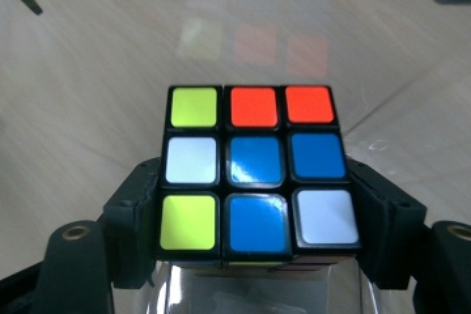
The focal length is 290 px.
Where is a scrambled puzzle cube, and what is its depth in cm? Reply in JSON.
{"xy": [255, 170], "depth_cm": 8.2}
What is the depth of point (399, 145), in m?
0.16
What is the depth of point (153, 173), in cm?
8.7
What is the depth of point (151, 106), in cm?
17.4
